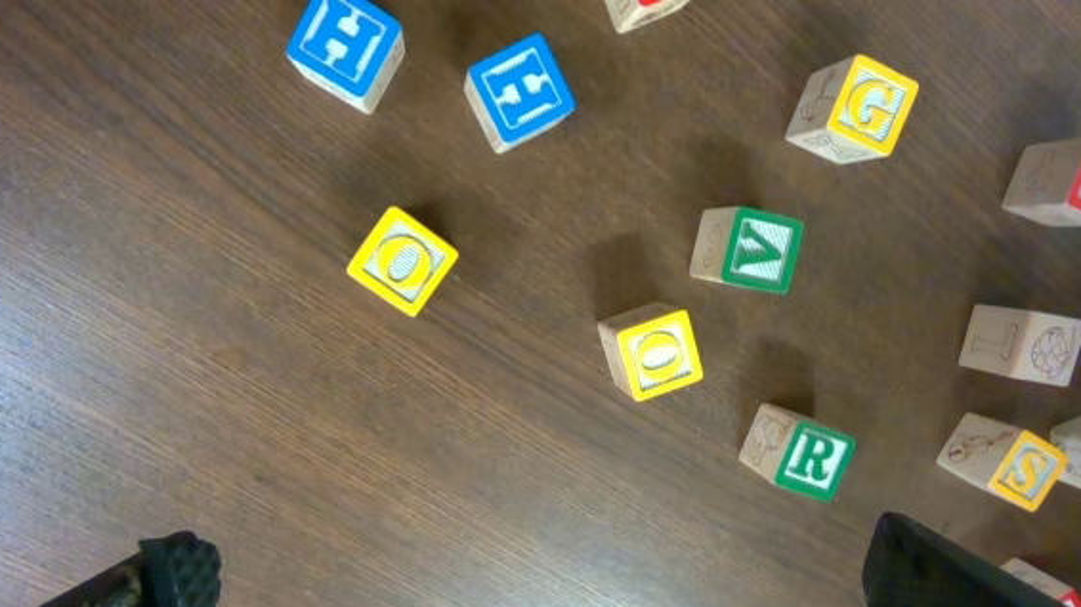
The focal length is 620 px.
If the camera rolled a half turn around its lens axis, which side of the image would the wooden letter block at <1070, 191> be on, left or right?
Left
If the yellow block at <403, 258> and the wooden letter block at <1070, 191> swapped places, which way would the wooden letter block at <1070, 191> have to move across the image, left or right?
Left
